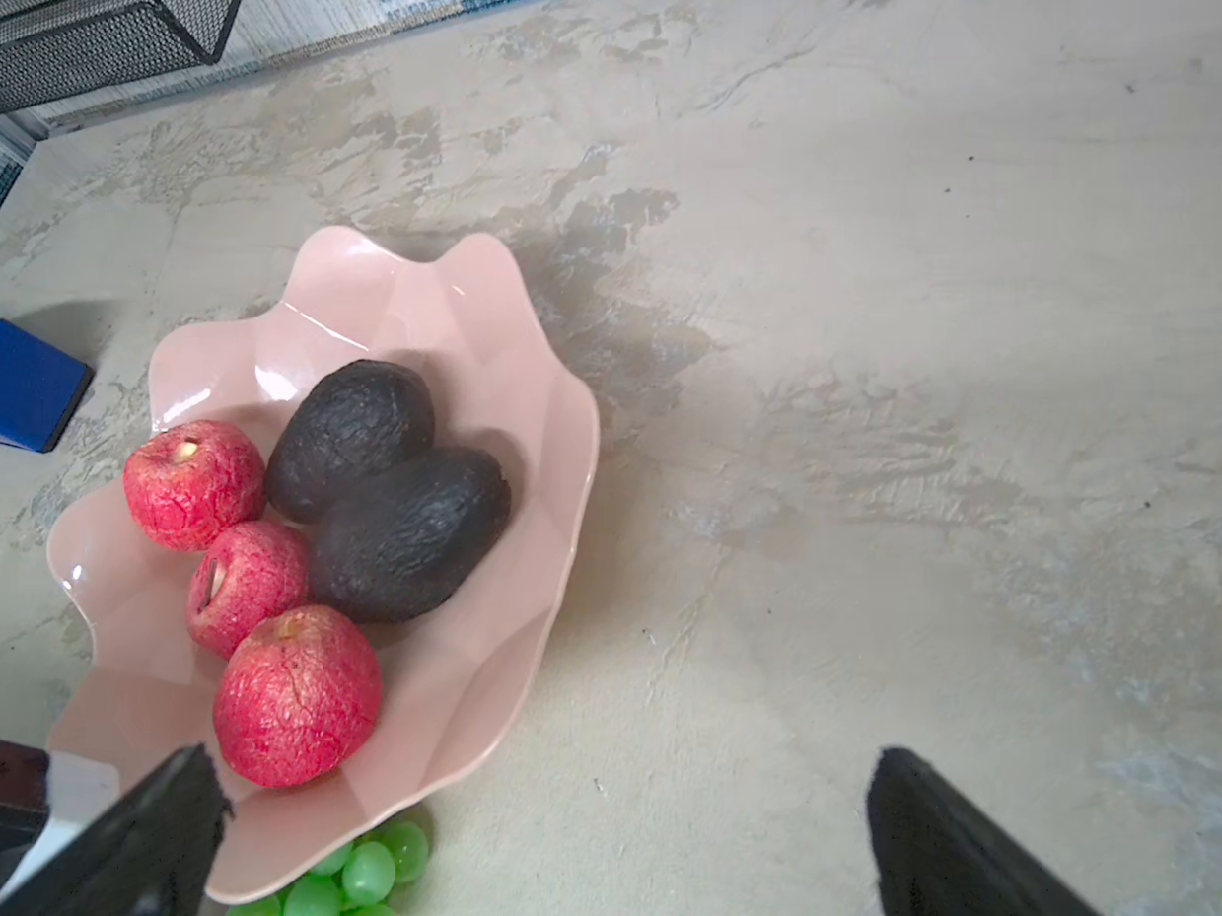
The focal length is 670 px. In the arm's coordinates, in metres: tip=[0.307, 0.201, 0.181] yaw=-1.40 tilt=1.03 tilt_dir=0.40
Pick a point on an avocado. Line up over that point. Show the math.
Avocado: pixel (360, 427)
Spot straight below the gripper: (708, 813)
Offset right in the picture ≈ -0.118 m
Offset up in the picture ≈ 0.133 m
Picture right, in the arm's axes = (cos(yaw), sin(yaw)) = (cos(-1.40), sin(-1.40)) = (0.170, -0.985)
Picture up, in the arm's axes = (-sin(yaw), cos(yaw)) = (0.985, 0.170)
Move = offset right * picture right + offset up * picture up = -0.118 * (0.170, -0.985) + 0.133 * (0.985, 0.170) = (0.111, 0.139) m
Target = tip + move = (0.307, 0.201) + (0.111, 0.139) = (0.418, 0.340) m
Distance to move = sqrt(0.111^2 + 0.139^2) = 0.178 m
Lined up before moving (within 0.02 m)? 0.178 >= 0.02, so no
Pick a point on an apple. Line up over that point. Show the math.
Apple: pixel (195, 471)
Spot straight below the gripper: (708, 813)
Offset right in the picture ≈ -0.187 m
Offset up in the picture ≈ 0.120 m
Picture right, in the arm's axes = (cos(yaw), sin(yaw)) = (cos(-1.40), sin(-1.40)) = (0.170, -0.985)
Picture up, in the arm's axes = (-sin(yaw), cos(yaw)) = (0.985, 0.170)
Move = offset right * picture right + offset up * picture up = -0.187 * (0.170, -0.985) + 0.120 * (0.985, 0.170) = (0.086, 0.205) m
Target = tip + move = (0.307, 0.201) + (0.086, 0.205) = (0.393, 0.406) m
Distance to move = sqrt(0.086^2 + 0.205^2) = 0.222 m
Lined up before moving (within 0.02 m)? 0.222 >= 0.02, so no
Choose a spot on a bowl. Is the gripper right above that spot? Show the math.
Bowl: pixel (446, 316)
Spot straight below the gripper: (708, 813)
Offset right in the picture ≈ -0.092 m
Offset up in the picture ≈ 0.195 m
Picture right, in the arm's axes = (cos(yaw), sin(yaw)) = (cos(-1.40), sin(-1.40)) = (0.170, -0.985)
Picture up, in the arm's axes = (-sin(yaw), cos(yaw)) = (0.985, 0.170)
Move = offset right * picture right + offset up * picture up = -0.092 * (0.170, -0.985) + 0.195 * (0.985, 0.170) = (0.176, 0.124) m
Target = tip + move = (0.307, 0.201) + (0.176, 0.124) = (0.483, 0.325) m
Distance to move = sqrt(0.176^2 + 0.124^2) = 0.215 m
Lined up (within 0.02 m)? 0.215 >= 0.02, so no
